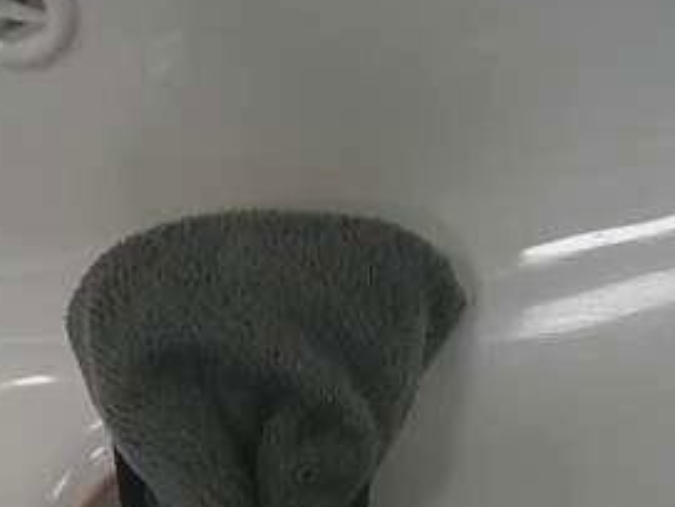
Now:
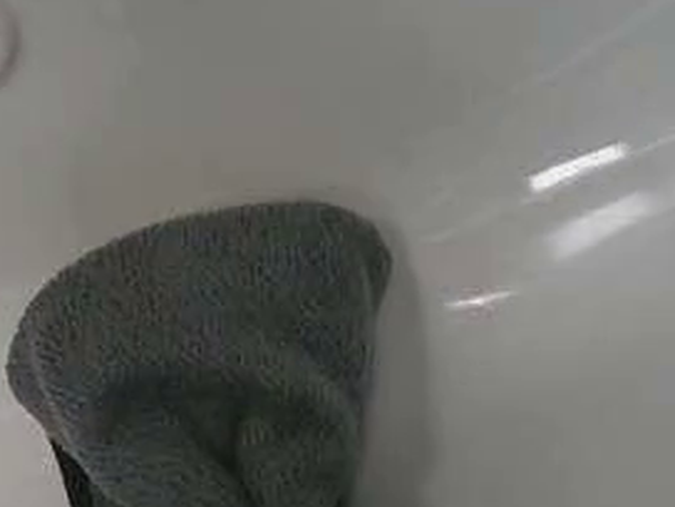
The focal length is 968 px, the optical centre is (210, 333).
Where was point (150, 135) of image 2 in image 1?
[195, 137]
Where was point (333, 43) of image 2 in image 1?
[392, 79]
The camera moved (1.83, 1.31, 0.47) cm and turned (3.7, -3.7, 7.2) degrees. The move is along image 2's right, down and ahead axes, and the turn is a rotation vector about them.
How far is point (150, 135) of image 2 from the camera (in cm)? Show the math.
Match in image 1: (195, 137)
Lens distortion: small
Corrected for the turn = (195, 137) rotated by (-3.7, 3.7, -7.2) degrees = (237, 201)
Parallax in x = 237 - 150 = 87 px
Pixels from centre = 237 - 210 = 27 px
Depth = (focal length · move right - pixels from centre · move ahead) / parallax = (968 · 1.83 - 27 · 0.47) / 87 = (1771.44 - 12.69) / 87 = 1758.75 / 87 = 20.2 cm
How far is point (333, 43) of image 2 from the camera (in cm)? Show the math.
Match in image 1: (392, 79)
Lens distortion: small
Corrected for the turn = (392, 79) rotated by (-3.7, 3.7, -7.2) degrees = (425, 117)
Parallax in x = 425 - 333 = 92 px
Pixels from centre = 425 - 210 = 215 px
Depth = (focal length · move right - pixels from centre · move ahead) / parallax = (968 · 1.83 - 215 · 0.47) / 92 = (1771.44 - 101.05) / 92 = 1670.39 / 92 = 18.2 cm
